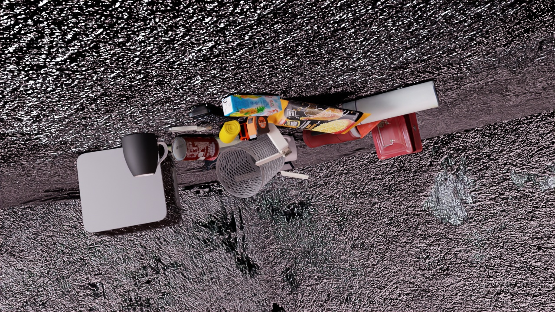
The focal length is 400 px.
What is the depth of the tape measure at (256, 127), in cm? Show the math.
Edges: (246, 127), (269, 127)
Real size across the line of sight: about 5.4 cm
Size in the image = 269 - 246 = 23 px
Depth = focal length * real size / size in the image = 400 * 5.4 / 23 = 93.9 cm
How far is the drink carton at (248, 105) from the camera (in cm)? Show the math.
Edges: (222, 105), (281, 105)
Real size across the line of sight: about 12.2 cm
Size in the image = 281 - 222 = 59 px
Depth = focal length * real size / size in the image = 400 * 12.2 / 59 = 82.7 cm
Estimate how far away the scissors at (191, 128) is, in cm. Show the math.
Edges: (164, 129), (212, 127)
Real size across the line of sight: about 11.6 cm
Size in the image = sqrt((212 - 164)^2 + (129 - 127)^2) = 48 px
Depth = focal length * real size / size in the image = 400 * 11.6 / 48 = 96.7 cm
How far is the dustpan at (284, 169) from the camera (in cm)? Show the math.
Edges: (235, 178), (298, 174)
Real size across the line of sight: about 24.5 cm
Size in the image = sqrt((298 - 235)^2 + (178 - 174)^2) = 63 px
Depth = focal length * real size / size in the image = 400 * 24.5 / 63 = 155.6 cm
